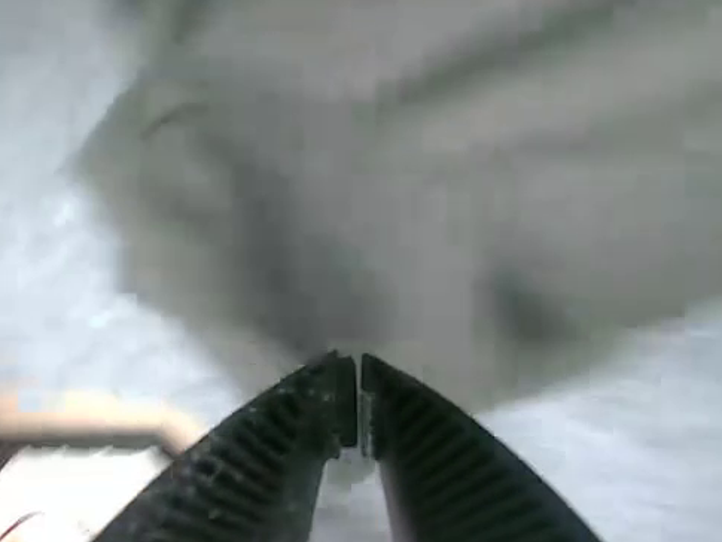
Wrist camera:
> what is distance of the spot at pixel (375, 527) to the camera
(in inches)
9.0
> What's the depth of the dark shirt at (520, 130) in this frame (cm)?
15.3
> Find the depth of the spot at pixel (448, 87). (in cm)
15.1
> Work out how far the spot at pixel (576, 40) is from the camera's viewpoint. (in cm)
14.2
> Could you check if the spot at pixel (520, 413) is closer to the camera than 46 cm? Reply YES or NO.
YES
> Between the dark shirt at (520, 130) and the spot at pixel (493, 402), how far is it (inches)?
3.2
